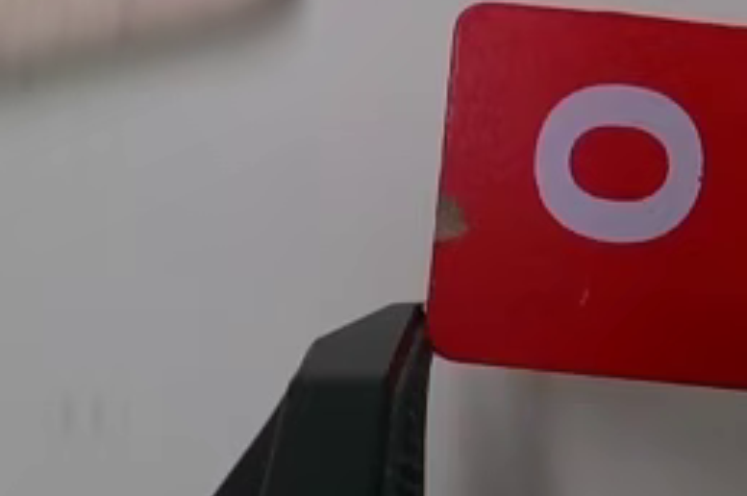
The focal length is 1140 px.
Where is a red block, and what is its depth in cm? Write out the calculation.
Location: (624, 160)
Endpoints: (603, 372), (638, 19)
Size in the image = sqrt((638 - 603)^2 + (372 - 19)^2) = 355 px
Actual size ≈ 3.0 cm
Depth = focal length * actual size / size in the image = 1140 * 3.0 / 355 = 9.6 cm
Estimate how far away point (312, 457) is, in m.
0.073
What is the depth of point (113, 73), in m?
0.138
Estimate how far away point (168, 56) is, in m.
0.139
